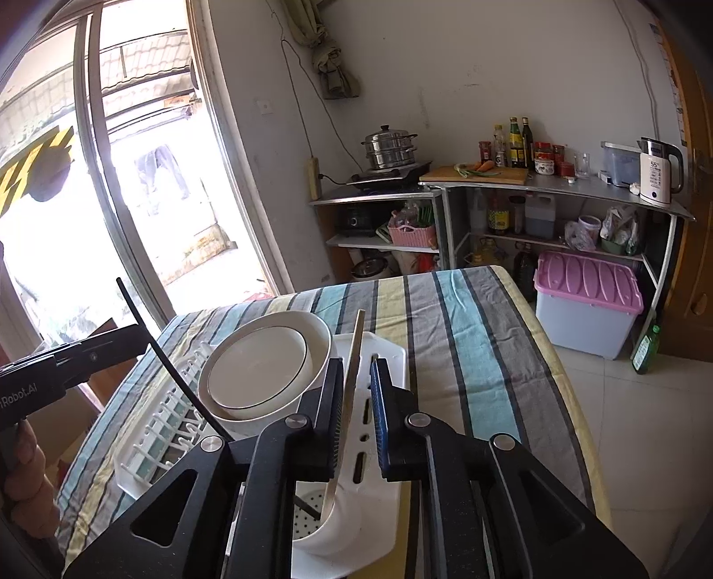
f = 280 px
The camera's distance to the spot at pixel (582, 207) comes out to 98 centimetres.
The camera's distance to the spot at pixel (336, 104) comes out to 143 centimetres.
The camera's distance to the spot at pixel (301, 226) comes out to 145 centimetres.
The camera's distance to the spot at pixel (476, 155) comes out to 122 centimetres.
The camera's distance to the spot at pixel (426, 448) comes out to 7 centimetres.
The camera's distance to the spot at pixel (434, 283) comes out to 44 centimetres.
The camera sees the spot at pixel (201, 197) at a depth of 263 centimetres.
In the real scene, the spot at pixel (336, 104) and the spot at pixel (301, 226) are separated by 83 centimetres, point to point.
